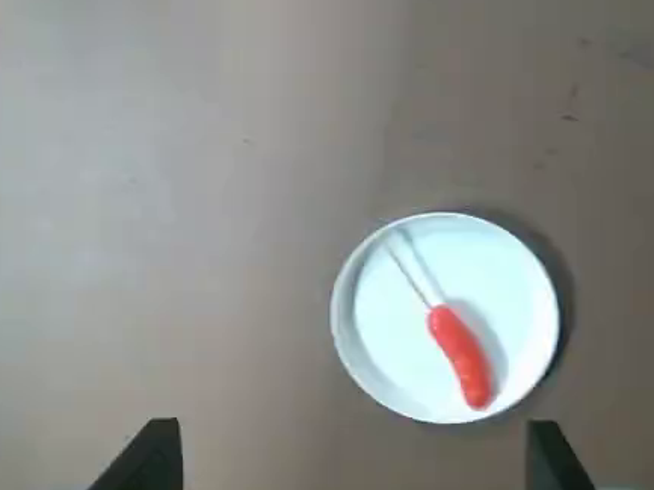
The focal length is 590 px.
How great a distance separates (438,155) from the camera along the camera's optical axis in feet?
1.497

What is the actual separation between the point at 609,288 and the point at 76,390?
499 millimetres

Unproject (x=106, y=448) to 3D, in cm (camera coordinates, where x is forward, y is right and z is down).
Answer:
(60.3, -21.3, 19.8)

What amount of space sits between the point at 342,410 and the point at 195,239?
0.200m

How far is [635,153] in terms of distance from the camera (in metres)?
0.421

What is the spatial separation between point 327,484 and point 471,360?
19.5cm

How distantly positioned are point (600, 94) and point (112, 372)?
0.495m

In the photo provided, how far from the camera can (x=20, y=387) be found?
60.8cm

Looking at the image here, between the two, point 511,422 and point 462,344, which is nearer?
point 462,344

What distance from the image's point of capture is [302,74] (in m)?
0.465

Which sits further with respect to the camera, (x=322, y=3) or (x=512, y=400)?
(x=512, y=400)

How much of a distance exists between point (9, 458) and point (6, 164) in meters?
0.301

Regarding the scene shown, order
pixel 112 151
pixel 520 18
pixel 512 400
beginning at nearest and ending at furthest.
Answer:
pixel 520 18, pixel 512 400, pixel 112 151

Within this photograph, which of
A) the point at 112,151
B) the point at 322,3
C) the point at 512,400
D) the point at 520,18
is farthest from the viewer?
the point at 112,151

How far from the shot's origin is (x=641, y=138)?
1.367 feet

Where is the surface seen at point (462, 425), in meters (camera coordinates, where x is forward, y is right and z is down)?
(0.511, 0.120, 0.159)

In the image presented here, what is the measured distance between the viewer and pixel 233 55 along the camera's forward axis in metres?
0.475

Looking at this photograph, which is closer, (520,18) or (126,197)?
(520,18)

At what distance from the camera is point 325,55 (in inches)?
18.00

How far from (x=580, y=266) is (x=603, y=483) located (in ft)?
0.652

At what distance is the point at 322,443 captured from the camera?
54.7cm

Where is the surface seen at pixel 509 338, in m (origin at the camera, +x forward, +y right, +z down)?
(0.475, 0.152, 0.077)

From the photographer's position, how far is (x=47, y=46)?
51.0 centimetres
